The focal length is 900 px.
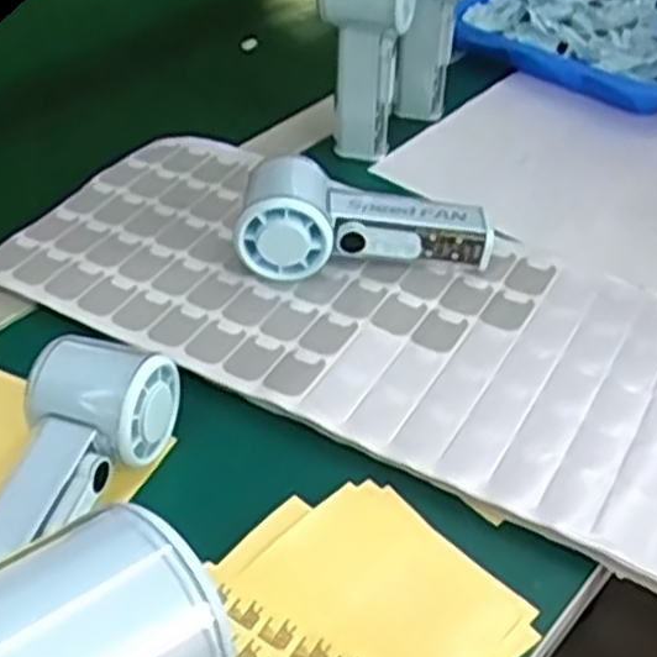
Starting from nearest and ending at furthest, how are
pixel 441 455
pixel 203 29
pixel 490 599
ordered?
pixel 490 599, pixel 441 455, pixel 203 29

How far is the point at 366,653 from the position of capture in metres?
0.371

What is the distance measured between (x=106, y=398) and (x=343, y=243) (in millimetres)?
183

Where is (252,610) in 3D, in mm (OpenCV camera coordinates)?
(-33, 121, 384)

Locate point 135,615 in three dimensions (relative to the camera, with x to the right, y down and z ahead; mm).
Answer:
(-44, 66, 204)

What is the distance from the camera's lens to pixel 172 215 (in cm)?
61.1

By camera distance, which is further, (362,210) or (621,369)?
(362,210)

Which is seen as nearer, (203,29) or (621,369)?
(621,369)

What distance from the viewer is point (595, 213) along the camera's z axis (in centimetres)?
67.9

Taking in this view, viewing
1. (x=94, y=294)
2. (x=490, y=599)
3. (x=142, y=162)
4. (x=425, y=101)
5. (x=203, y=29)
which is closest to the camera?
(x=490, y=599)

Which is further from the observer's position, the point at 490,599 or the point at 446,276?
the point at 446,276

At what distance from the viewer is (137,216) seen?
1.996ft

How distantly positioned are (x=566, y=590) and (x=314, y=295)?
0.752 ft

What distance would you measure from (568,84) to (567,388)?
15.24 inches

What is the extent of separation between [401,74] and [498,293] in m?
0.260

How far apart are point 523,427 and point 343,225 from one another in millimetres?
166

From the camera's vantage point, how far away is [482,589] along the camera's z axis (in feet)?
1.332

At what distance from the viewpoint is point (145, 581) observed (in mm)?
207

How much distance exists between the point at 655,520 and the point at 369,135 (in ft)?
1.204

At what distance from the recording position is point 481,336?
20.36 inches

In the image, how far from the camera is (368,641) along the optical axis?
14.77 inches

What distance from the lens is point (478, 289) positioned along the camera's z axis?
55.2 cm

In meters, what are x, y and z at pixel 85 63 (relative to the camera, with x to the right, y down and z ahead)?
(-0.291, -0.318, 1.090)
